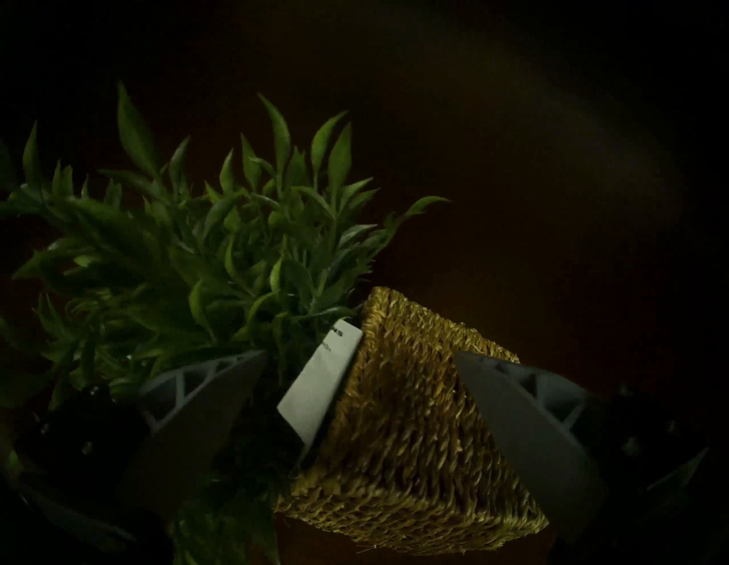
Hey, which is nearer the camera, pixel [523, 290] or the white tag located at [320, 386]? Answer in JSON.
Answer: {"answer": "white tag located at [320, 386]"}
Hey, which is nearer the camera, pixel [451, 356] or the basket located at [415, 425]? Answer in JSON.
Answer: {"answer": "basket located at [415, 425]"}
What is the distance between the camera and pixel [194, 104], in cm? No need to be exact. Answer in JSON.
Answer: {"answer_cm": 24}
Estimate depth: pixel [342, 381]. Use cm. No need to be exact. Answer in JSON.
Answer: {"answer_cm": 12}
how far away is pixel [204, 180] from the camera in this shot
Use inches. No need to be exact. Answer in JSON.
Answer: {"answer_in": 11}
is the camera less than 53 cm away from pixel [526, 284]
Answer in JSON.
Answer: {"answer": true}
